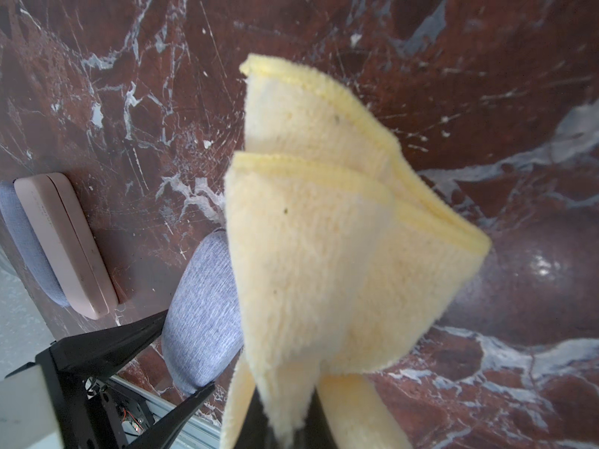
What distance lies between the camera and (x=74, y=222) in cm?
25.7

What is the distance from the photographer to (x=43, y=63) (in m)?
0.205

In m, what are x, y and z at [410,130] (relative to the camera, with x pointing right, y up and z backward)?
(0.046, 0.037, -0.109)

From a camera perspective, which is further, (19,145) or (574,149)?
(19,145)

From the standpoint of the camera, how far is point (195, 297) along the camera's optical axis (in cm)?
16.1

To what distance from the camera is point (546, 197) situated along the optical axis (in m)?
0.099

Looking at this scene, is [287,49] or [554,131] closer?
[554,131]

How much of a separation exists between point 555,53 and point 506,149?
0.028 meters

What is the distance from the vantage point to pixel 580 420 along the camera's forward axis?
0.397 ft

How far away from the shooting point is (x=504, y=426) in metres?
0.137

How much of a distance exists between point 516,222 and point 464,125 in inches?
1.63

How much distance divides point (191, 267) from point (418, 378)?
0.495ft

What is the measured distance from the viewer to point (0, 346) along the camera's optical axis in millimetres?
514

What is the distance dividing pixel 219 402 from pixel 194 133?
26.6 cm

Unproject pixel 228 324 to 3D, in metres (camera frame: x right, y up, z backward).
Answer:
(-0.045, -0.058, -0.155)

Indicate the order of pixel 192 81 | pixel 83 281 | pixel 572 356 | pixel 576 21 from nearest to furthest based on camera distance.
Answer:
pixel 576 21
pixel 572 356
pixel 192 81
pixel 83 281

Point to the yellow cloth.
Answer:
[320, 252]

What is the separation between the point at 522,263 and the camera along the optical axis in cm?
10.9
